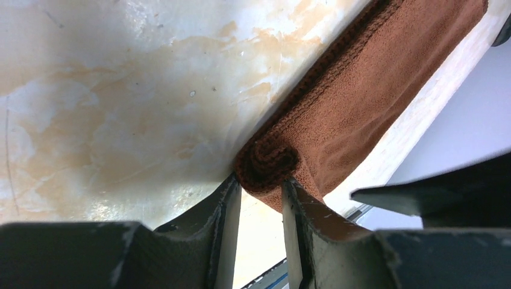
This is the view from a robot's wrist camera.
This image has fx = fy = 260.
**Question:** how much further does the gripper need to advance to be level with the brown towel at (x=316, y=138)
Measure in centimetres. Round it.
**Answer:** The brown towel at (x=316, y=138): 3 cm.

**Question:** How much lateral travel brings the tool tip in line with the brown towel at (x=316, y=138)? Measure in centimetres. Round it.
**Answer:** 4 cm right or so.

